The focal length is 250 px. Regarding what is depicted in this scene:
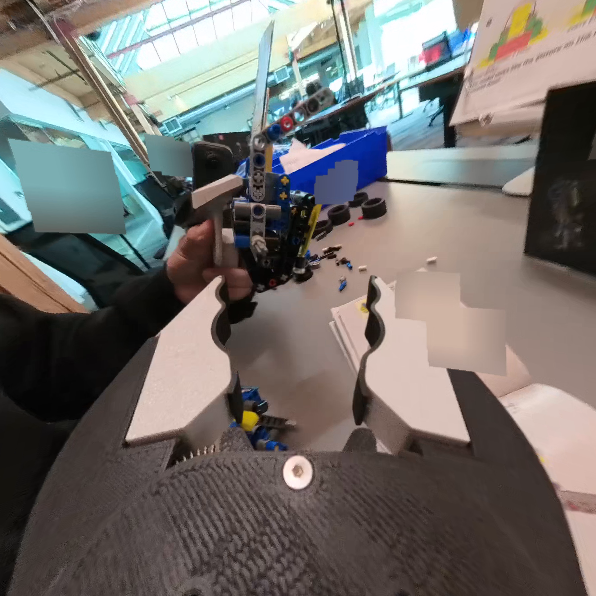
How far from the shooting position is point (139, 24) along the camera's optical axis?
13.644 feet

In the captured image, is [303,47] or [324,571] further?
[303,47]

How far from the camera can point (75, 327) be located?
321 millimetres

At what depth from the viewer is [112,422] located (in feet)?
0.20

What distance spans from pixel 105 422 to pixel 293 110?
0.15 meters

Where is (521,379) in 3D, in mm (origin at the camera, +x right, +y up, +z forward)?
(148, -54, 166)

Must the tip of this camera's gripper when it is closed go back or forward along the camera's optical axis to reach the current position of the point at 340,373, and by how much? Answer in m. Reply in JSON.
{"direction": "forward", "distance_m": 0.075}

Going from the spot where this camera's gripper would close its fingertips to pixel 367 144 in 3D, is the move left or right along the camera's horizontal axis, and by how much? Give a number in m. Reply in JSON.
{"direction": "right", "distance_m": 0.155}

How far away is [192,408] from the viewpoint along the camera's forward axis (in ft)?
0.21

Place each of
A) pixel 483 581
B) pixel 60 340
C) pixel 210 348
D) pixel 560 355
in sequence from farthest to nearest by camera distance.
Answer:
pixel 60 340
pixel 560 355
pixel 210 348
pixel 483 581

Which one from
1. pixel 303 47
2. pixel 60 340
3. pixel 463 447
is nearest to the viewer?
pixel 463 447

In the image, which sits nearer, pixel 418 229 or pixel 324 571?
pixel 324 571

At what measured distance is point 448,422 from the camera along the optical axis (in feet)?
0.20

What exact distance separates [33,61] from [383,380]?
21.295ft

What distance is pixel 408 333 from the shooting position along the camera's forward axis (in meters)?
0.09

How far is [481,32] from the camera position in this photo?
312 mm

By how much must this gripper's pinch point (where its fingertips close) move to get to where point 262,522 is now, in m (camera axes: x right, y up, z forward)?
(-0.006, -0.053, -0.110)

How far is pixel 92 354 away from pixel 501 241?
20.01 inches

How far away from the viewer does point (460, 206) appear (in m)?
0.38

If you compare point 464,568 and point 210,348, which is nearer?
point 464,568

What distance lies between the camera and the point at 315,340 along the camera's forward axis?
0.27m

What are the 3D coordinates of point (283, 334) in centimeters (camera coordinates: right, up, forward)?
(-1.7, -4.4, 29.7)

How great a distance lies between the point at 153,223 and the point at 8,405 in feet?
17.73

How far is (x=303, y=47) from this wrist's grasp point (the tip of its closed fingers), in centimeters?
689.5

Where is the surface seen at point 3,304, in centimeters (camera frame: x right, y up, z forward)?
(-34.2, -0.7, 29.0)

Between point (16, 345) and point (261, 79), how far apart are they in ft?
2.41

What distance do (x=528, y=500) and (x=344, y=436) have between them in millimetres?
149
